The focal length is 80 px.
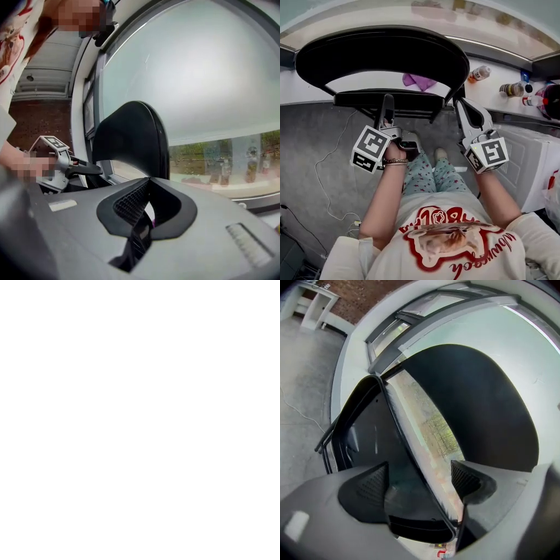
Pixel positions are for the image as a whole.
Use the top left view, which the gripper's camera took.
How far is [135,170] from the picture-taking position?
0.751m

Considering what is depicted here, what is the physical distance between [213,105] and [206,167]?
0.307 metres

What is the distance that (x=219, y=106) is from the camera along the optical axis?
0.797 feet

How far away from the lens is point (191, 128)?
349mm

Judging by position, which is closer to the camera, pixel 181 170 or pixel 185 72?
pixel 185 72

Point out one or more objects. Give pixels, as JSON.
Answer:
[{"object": "backrest", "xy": [134, 142]}]

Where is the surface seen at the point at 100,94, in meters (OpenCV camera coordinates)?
(-0.566, -0.625, 1.021)

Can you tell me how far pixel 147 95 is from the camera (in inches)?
20.09

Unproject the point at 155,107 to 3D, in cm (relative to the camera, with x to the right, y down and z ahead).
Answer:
(9.3, -19.8, 48.0)

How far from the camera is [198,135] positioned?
1.080 ft

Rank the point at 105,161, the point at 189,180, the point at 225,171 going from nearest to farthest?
the point at 225,171 < the point at 189,180 < the point at 105,161

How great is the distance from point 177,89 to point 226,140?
351mm

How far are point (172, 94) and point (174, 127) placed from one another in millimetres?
189

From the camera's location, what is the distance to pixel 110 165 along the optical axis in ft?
3.447

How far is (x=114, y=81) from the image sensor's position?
780 millimetres

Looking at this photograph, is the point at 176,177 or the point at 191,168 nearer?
the point at 191,168

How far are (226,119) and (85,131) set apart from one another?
2071mm

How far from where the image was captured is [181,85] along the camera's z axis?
1.132ft
